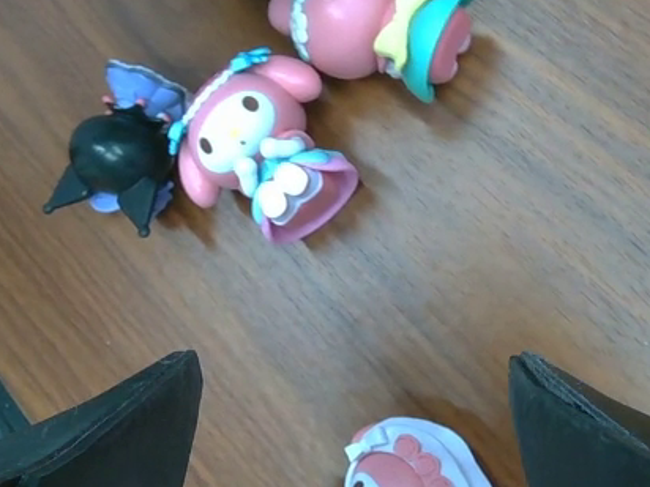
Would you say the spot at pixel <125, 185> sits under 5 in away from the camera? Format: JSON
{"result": false}
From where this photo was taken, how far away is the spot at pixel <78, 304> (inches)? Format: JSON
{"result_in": 10.2}
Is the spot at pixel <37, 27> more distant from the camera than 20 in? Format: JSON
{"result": false}
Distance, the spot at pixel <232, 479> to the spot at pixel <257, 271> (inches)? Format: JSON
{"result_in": 3.1}
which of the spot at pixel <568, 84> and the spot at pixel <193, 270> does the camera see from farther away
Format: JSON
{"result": "spot at pixel <193, 270>"}
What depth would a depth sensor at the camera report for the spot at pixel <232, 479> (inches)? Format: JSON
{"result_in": 9.0}
